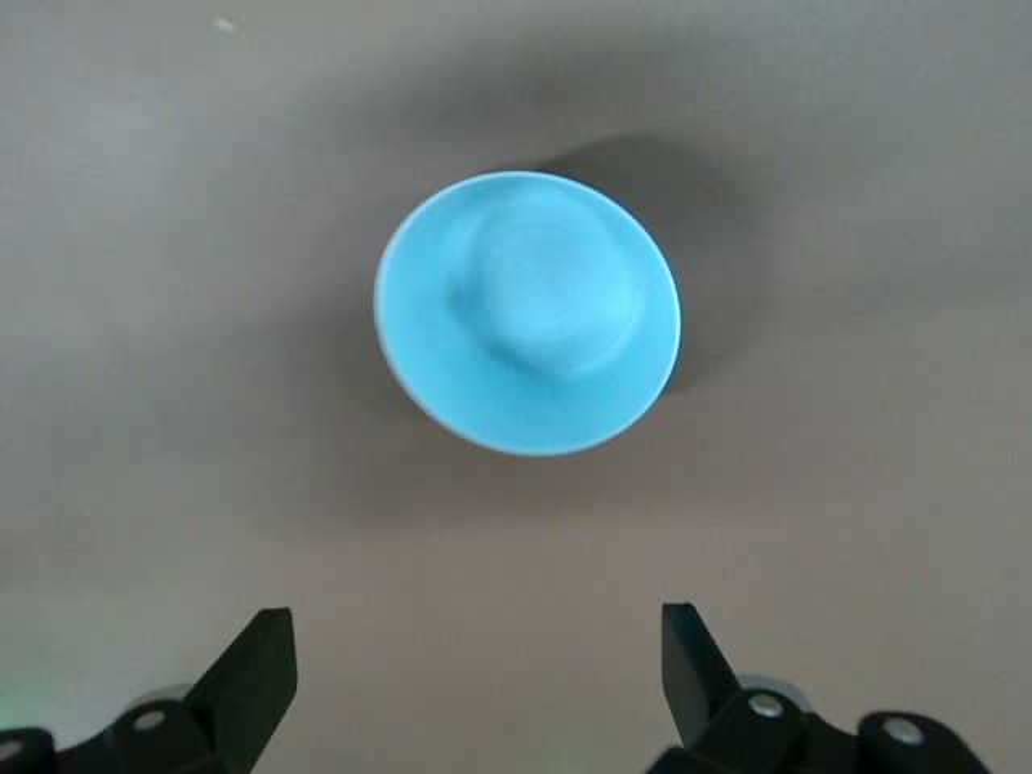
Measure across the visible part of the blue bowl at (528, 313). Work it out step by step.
True span ≈ 12.4 cm
Opposite edges: (374, 312), (679, 312)
Span in the image = 679 − 374 = 305 px
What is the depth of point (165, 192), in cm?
30.3
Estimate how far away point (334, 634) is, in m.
0.451
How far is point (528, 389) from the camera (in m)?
0.305
